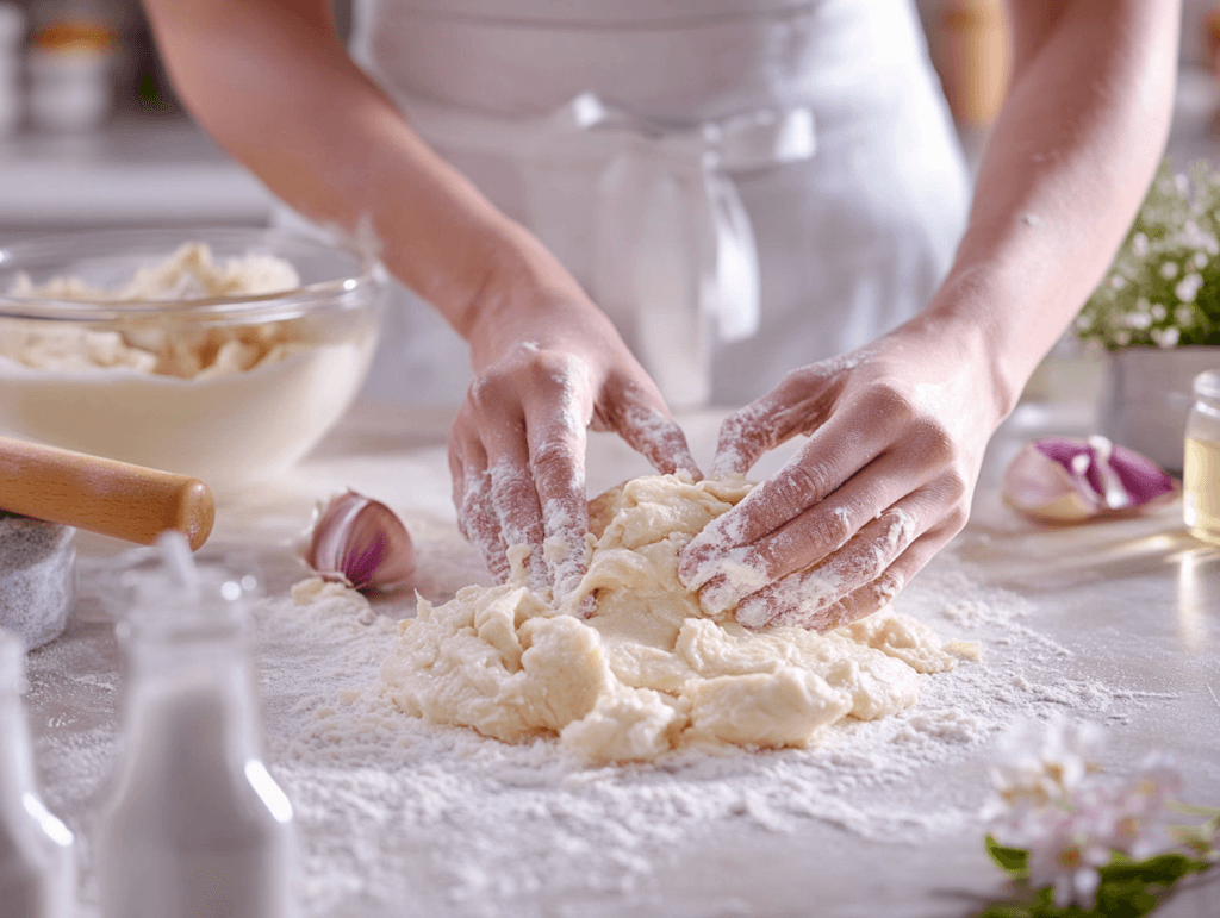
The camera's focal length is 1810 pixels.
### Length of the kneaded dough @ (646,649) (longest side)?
~21.5cm.

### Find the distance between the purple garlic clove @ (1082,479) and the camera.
~90.9cm.

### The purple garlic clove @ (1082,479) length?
~8.5cm.

